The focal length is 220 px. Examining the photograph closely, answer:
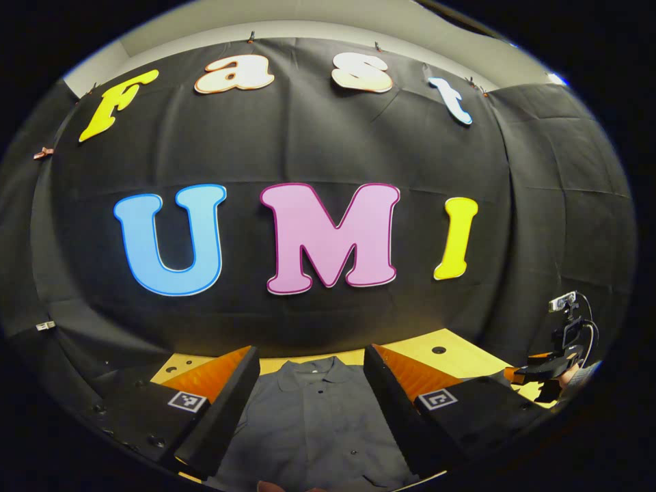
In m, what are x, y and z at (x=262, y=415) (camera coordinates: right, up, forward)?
(-0.139, -0.442, 0.341)

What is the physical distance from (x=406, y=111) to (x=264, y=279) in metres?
0.702

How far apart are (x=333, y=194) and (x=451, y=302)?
2.016 ft

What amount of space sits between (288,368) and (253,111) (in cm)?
83.3

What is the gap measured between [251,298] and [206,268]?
0.149 m

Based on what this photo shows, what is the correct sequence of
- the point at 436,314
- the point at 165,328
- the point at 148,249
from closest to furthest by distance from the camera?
the point at 148,249 → the point at 165,328 → the point at 436,314

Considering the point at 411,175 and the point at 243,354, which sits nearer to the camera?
the point at 243,354

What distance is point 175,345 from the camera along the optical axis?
534 millimetres

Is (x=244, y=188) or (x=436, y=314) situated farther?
(x=436, y=314)

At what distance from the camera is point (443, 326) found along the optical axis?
0.733 meters

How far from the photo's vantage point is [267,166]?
0.482 metres

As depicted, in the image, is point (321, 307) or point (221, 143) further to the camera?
point (321, 307)

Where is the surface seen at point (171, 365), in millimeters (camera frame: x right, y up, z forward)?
(-518, -460, 491)

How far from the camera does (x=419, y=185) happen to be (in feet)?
1.863

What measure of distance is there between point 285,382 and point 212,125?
816mm

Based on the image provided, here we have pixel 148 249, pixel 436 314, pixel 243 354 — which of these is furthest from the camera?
pixel 436 314

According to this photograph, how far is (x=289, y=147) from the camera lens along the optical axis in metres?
0.484

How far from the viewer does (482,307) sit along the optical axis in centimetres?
74.8

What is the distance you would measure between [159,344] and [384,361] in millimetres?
798

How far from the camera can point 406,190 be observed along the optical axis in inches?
22.16

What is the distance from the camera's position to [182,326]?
1.700ft

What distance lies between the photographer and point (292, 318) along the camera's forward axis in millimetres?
585

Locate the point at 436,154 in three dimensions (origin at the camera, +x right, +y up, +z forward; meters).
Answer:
(0.343, 0.322, 0.563)
